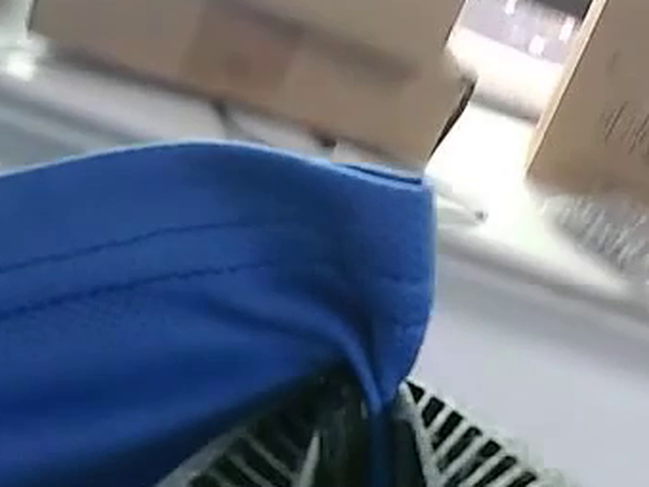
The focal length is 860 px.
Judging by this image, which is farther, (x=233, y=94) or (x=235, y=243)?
(x=233, y=94)

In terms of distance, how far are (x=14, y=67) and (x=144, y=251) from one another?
0.894 ft

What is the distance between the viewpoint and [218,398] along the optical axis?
138 millimetres

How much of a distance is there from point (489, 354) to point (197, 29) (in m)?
0.226

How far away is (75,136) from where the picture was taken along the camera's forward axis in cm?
37.9

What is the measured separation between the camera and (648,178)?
1.466ft

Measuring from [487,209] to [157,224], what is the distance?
0.307 metres

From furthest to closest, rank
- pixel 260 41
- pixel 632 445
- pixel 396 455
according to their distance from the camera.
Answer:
1. pixel 632 445
2. pixel 260 41
3. pixel 396 455

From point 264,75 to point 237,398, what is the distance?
0.273 m

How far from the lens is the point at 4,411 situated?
138 millimetres

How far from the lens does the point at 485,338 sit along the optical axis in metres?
0.460

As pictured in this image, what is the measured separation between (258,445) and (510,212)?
333 mm

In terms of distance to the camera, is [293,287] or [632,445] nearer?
[293,287]

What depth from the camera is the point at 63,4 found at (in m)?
0.371

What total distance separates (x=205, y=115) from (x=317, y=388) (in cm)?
28.3

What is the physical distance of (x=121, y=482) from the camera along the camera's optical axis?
14.0cm

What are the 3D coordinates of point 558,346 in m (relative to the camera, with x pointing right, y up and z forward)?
(0.125, -0.056, 0.456)

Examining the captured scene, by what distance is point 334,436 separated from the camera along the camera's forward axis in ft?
0.392

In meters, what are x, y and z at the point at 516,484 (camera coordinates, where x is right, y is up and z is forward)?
(0.022, -0.028, 0.100)

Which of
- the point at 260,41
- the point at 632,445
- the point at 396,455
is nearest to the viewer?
the point at 396,455

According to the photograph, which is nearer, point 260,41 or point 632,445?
point 260,41

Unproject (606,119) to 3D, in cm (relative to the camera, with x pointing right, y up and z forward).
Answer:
(14.7, 6.5, 44.0)

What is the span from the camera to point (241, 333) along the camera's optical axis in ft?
0.447
